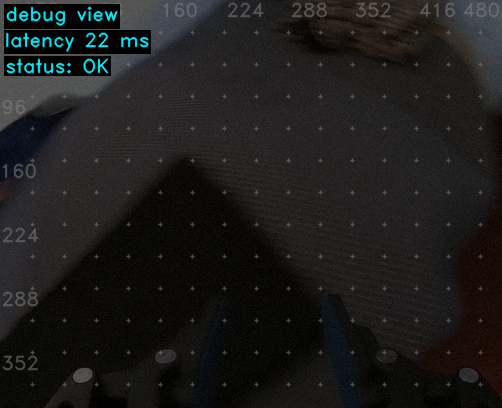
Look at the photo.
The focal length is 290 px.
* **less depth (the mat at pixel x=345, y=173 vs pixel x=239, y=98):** the mat at pixel x=345, y=173
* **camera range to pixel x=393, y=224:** 169 millimetres
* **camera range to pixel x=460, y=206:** 171 millimetres
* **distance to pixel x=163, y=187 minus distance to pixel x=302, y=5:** -138 millimetres
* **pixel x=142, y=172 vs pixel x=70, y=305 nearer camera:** pixel x=70, y=305
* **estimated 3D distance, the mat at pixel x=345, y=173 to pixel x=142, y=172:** 179 millimetres
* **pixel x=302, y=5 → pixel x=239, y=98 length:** 240 millimetres
